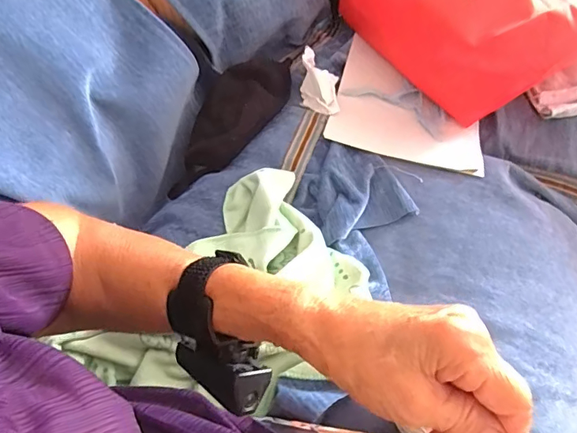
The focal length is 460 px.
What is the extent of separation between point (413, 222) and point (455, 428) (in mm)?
298

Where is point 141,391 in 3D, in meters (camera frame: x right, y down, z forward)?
(-0.127, 0.151, 0.401)

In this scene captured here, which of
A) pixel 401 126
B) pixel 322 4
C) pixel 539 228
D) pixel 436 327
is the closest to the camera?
pixel 436 327

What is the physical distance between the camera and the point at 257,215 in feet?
1.556

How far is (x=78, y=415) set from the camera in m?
0.206

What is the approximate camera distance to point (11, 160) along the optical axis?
44.6cm

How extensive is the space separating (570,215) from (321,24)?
455mm

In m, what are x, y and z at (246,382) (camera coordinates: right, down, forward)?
(-0.027, 0.106, 0.294)

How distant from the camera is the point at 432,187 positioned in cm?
51.7

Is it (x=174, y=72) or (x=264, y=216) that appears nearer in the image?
(x=264, y=216)

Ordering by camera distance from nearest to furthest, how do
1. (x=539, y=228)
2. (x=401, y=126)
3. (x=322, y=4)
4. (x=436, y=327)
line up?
(x=436, y=327)
(x=539, y=228)
(x=401, y=126)
(x=322, y=4)

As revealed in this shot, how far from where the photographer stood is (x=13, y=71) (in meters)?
0.458

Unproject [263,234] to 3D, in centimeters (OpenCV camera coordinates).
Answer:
(-2.5, 1.8, 46.0)

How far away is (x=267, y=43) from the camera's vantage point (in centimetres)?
67.0

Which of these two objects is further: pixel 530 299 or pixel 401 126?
pixel 401 126

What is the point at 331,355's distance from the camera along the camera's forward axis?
0.222 meters

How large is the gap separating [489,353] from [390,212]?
302 millimetres

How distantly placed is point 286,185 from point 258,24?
25.7 cm

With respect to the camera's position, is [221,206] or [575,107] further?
[575,107]

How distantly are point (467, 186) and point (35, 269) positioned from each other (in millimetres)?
436

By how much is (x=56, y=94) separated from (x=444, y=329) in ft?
1.485

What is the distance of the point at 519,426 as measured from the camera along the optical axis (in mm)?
215

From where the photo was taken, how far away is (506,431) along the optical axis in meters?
0.219
